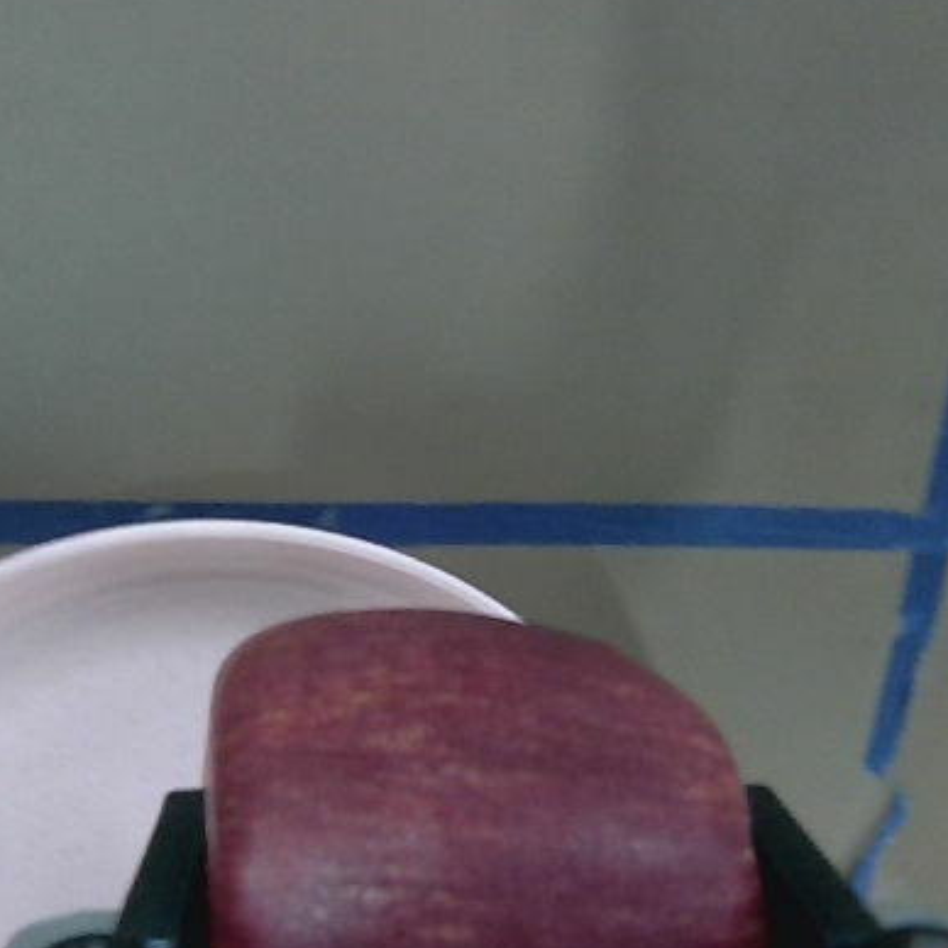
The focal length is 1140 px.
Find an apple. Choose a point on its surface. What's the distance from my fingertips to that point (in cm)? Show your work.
Where the fingertips would meet: pixel (468, 845), depth ≈ 15.9 cm
Apple: pixel (489, 937), depth ≈ 11.9 cm
Ahead = object depth - fingertip depth = 11.9 - 15.9 = -4.0 cm
Right of the fingertips ≈ -0.1 cm
Down from the fingertips ≈ 0.0 cm
Distance = √(ahead² + right² + down²) = √((-4.0)² + (-0.1)² + 0.0²) = 4.0 cm
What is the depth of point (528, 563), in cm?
25.4
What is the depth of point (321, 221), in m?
0.226
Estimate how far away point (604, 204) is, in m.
0.231
